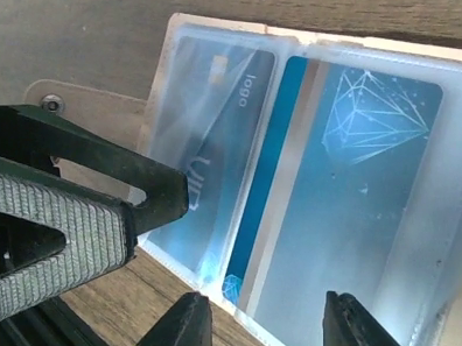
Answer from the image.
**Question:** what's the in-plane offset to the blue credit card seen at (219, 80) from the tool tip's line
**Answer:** left: 1.8 centimeters and up: 2.6 centimeters

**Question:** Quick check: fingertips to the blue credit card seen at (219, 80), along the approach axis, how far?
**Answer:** about 9.2 centimeters

